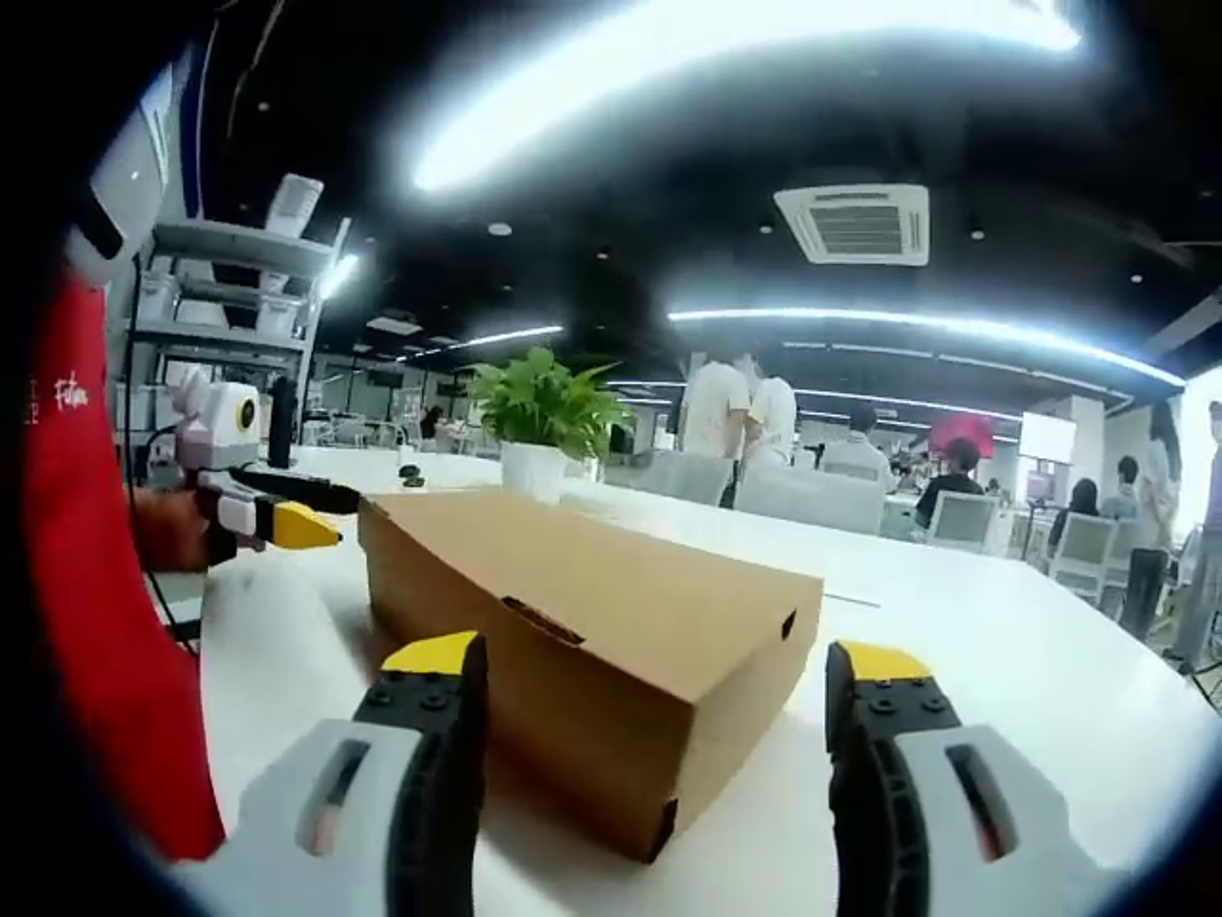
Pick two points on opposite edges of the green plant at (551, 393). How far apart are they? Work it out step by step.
Physical size ≈ 17.3 cm
Endpoints: (540, 443), (559, 363)
Size in pixels = √((559 - 540)² + (443 - 363)²) = 82 px
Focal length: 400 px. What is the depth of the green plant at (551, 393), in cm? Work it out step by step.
Depth = focal length · physical size / size in pixels = 400 · 17.3 / 82 = 84.4 cm
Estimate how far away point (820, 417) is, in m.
4.471
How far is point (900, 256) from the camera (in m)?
2.077
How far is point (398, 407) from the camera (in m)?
4.654
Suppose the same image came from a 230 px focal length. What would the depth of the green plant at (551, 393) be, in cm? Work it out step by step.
Depth = focal length · physical size / size in pixels = 230 · 17.3 / 82 = 48.5 cm
